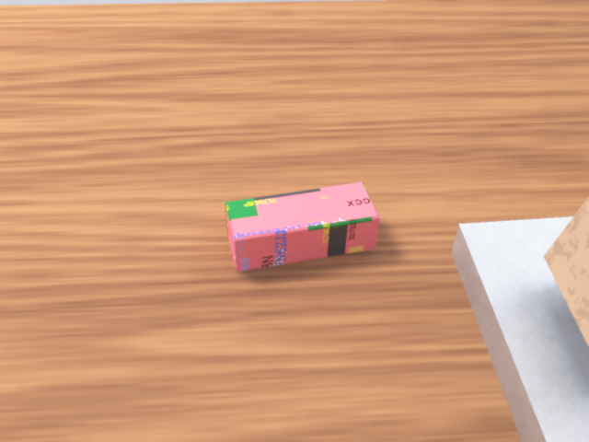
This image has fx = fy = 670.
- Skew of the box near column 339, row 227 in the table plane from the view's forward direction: 75°
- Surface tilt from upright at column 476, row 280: 1°
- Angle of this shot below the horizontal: 44°
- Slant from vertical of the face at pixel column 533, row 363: 90°
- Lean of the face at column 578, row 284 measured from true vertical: 14°
